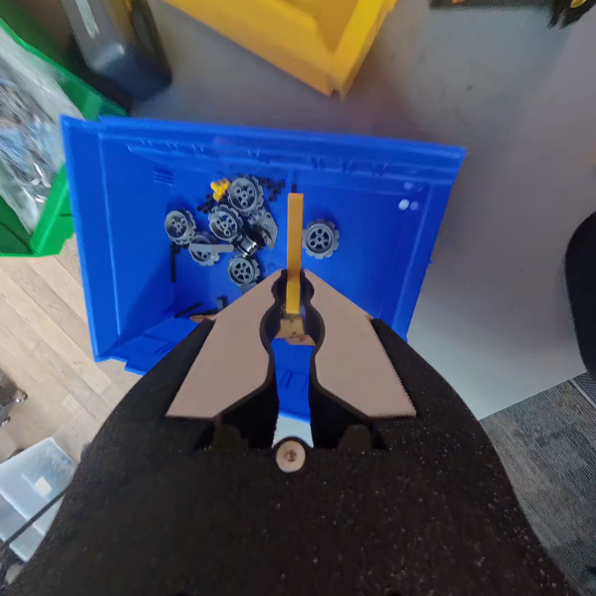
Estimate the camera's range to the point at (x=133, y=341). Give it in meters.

Somewhere near 0.281 meters.

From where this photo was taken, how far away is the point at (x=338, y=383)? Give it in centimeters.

7.2 centimeters or so.

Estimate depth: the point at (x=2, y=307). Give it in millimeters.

Roughly 1403 millimeters.

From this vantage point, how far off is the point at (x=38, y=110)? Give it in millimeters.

About 240 millimeters.

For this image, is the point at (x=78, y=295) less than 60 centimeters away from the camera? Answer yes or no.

No.

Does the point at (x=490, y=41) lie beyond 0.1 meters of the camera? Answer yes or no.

Yes.

